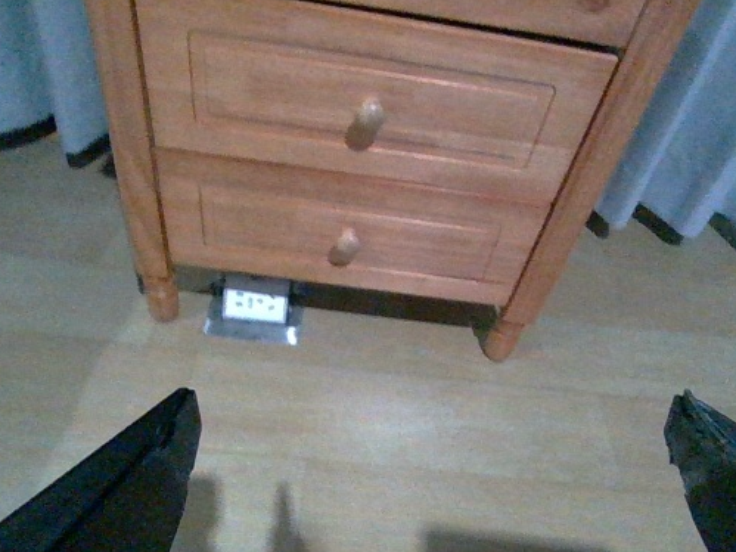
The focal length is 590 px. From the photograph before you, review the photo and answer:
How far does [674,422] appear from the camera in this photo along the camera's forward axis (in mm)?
98

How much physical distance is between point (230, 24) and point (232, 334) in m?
0.374

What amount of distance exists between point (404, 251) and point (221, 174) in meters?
0.189

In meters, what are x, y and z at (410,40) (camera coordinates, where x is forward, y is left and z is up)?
(0.432, -0.031, 0.171)

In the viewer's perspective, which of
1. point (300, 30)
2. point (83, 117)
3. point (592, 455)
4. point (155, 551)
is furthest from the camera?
point (83, 117)

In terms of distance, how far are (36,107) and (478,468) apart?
2.577 feet

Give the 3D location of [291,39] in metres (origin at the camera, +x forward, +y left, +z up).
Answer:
(0.437, 0.056, 0.174)

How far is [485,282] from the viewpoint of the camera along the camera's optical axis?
623mm

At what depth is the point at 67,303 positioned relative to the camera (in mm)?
702

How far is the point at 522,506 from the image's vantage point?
598 mm

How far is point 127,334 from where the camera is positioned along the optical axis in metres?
0.680

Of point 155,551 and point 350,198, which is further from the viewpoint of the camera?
point 350,198

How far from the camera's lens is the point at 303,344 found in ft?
2.313

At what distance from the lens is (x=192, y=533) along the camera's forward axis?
53.7 centimetres

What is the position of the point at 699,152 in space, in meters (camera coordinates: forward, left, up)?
(0.876, -0.500, 0.185)

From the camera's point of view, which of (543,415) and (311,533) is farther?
(543,415)

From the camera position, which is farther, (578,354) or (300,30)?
(578,354)

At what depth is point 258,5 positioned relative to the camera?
42.2 cm

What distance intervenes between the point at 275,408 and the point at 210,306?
16.7 centimetres

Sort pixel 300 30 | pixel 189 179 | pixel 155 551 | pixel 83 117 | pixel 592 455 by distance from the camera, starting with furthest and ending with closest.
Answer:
pixel 83 117 → pixel 592 455 → pixel 189 179 → pixel 300 30 → pixel 155 551

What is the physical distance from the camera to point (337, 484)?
1.941 feet

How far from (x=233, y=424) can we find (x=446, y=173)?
340 mm

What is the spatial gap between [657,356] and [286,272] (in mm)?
499
